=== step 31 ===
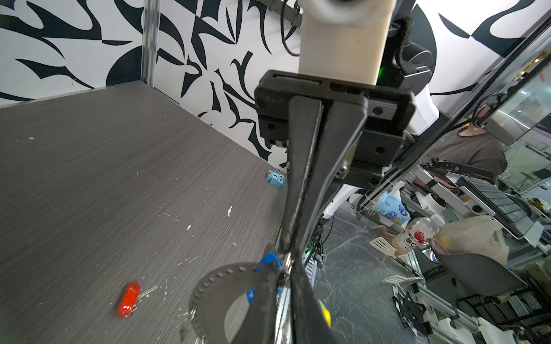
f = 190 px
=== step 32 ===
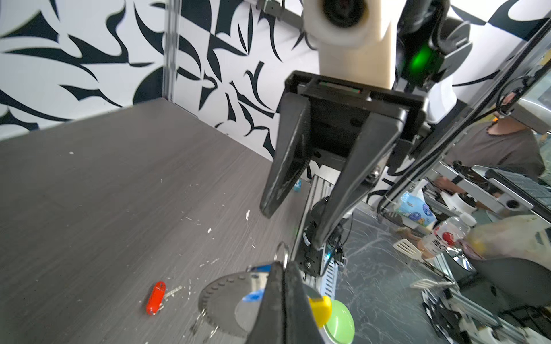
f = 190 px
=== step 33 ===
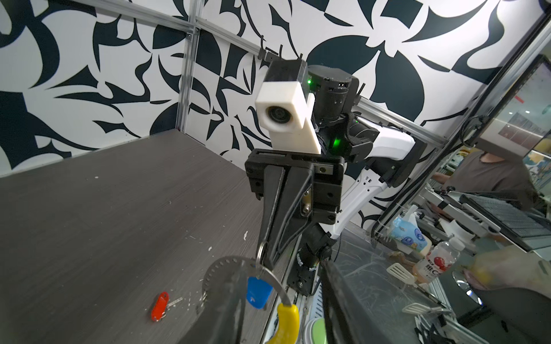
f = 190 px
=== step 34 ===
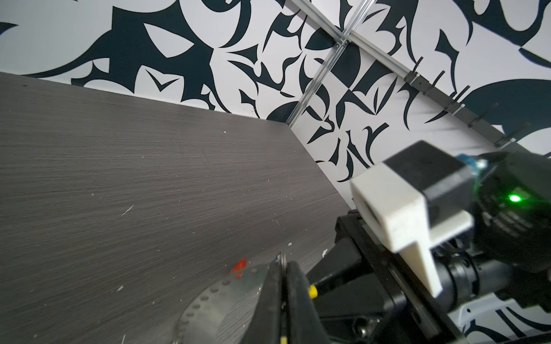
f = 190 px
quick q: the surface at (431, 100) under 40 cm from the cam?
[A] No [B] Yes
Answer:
A
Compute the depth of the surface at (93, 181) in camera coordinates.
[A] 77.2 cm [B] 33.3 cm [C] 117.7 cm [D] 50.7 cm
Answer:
B
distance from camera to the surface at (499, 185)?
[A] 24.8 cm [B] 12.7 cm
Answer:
B
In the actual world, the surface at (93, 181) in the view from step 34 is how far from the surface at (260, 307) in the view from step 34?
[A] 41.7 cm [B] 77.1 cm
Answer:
A
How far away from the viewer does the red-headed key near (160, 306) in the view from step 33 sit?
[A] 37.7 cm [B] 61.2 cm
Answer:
A
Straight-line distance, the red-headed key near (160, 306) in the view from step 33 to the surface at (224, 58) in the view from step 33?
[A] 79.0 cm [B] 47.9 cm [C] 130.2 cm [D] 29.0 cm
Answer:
A
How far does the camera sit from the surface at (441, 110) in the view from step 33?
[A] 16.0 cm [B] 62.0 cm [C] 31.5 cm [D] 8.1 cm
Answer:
B
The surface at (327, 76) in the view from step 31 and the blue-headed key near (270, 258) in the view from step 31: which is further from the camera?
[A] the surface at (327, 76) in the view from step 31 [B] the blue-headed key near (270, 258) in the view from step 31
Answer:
A
